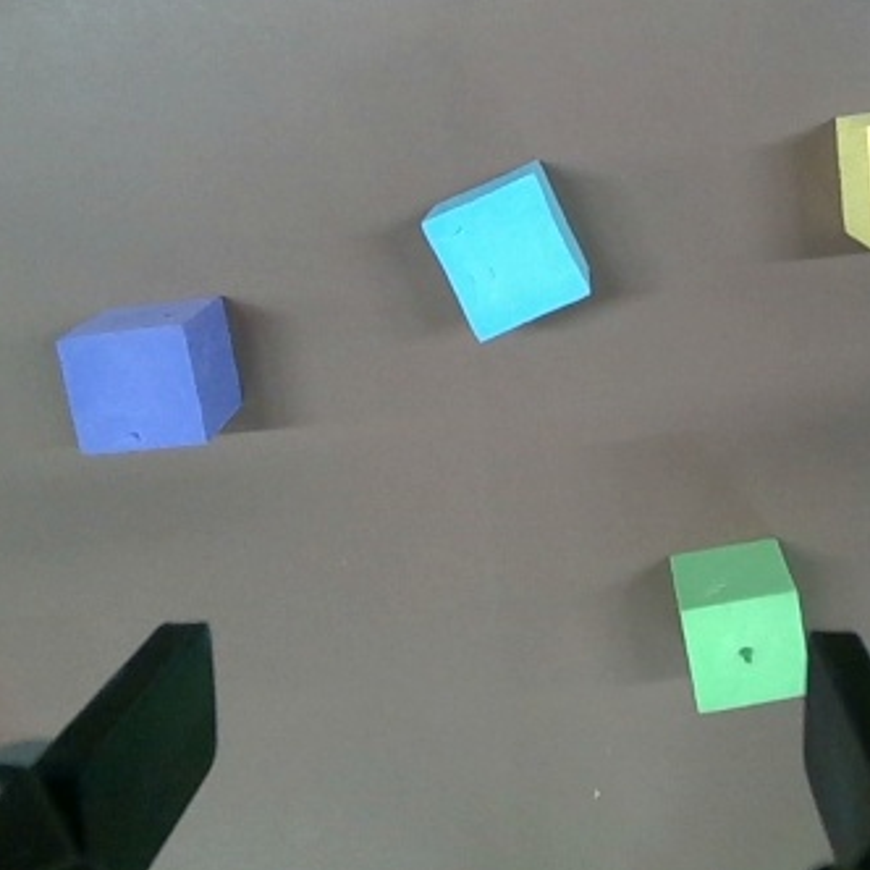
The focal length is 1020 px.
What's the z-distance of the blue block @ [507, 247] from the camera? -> Approx. 46.5 cm.
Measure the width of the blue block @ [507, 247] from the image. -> Approx. 6.0 cm.
